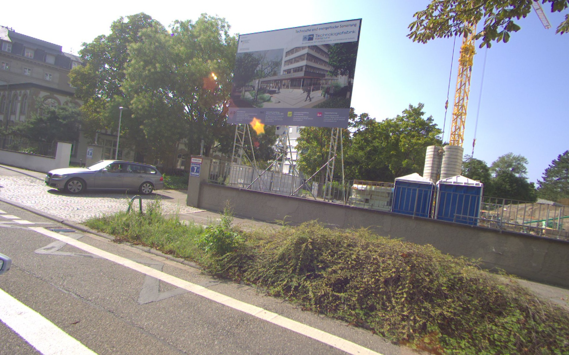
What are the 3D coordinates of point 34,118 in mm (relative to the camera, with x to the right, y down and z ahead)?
(-23233, -6009, 27068)

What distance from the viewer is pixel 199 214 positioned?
32.9ft

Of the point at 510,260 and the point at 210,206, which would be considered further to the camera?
the point at 210,206

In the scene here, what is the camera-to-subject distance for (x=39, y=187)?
11975mm

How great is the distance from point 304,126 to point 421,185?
4.24m

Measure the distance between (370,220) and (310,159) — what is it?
30296mm

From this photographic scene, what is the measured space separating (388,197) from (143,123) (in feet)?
68.7

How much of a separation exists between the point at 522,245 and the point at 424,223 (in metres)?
2.09

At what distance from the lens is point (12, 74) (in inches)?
1972

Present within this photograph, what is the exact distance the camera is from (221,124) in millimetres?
23254

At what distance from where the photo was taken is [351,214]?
8726 mm

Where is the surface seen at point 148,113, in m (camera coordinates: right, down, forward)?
(-9.62, -4.87, 20.53)

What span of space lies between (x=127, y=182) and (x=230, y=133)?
11771 millimetres

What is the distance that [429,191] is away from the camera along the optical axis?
8.81 m

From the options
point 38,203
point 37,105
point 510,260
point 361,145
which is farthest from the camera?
point 361,145

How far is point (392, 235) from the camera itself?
26.8 feet

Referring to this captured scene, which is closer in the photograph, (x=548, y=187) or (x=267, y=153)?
(x=267, y=153)

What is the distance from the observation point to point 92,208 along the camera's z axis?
9.00m

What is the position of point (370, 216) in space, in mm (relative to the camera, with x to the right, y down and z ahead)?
(2458, 875, 8466)

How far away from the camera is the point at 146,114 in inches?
825

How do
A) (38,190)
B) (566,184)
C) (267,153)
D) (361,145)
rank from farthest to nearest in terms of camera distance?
1. (566,184)
2. (361,145)
3. (267,153)
4. (38,190)

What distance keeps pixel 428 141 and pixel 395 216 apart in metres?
26.2

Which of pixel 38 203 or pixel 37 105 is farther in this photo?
pixel 37 105
